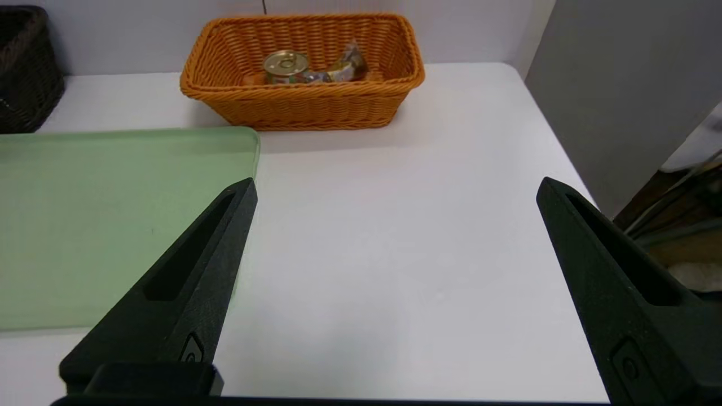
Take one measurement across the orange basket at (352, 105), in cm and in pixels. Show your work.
Physical size: about 28.8 cm
Opposite edges: (181, 75), (423, 69)
Size in pixels = sqrt((423 - 181)^2 + (75 - 69)^2) = 242 px
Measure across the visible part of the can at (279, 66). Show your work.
Physical size: about 6.1 cm
Opposite edges: (263, 67), (308, 66)
Size in pixels = sqrt((308 - 263)^2 + (67 - 66)^2) = 45 px
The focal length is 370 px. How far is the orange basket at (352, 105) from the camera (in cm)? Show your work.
Depth = focal length * physical size / size in pixels = 370 * 28.8 / 242 = 44.0 cm
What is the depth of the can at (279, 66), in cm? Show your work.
Depth = focal length * physical size / size in pixels = 370 * 6.1 / 45 = 50.2 cm
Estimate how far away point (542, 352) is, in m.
0.319
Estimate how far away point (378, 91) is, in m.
0.421
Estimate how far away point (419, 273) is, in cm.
36.4
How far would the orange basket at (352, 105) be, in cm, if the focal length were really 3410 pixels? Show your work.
Depth = focal length * physical size / size in pixels = 3410 * 28.8 / 242 = 405.8 cm
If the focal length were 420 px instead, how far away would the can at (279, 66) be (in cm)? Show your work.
Depth = focal length * physical size / size in pixels = 420 * 6.1 / 45 = 56.9 cm
